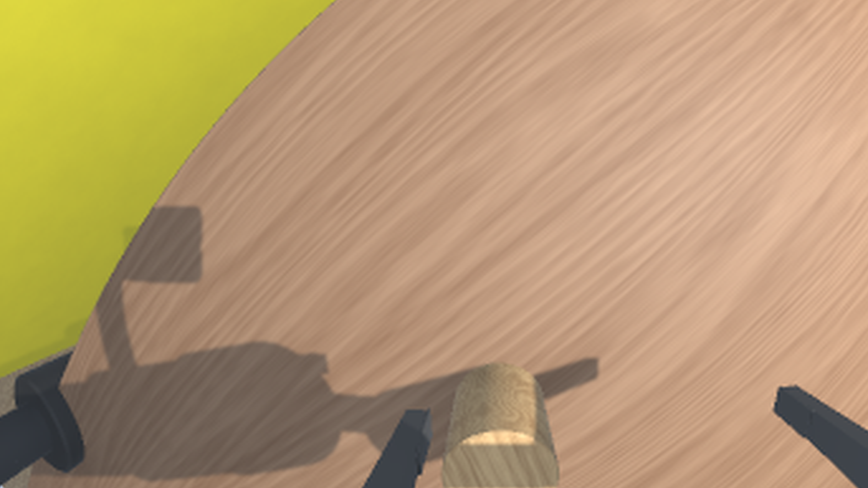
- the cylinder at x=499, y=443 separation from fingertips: 4.3 centimeters.
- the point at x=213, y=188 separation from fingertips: 20.3 centimeters.
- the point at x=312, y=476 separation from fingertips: 18.2 centimeters.
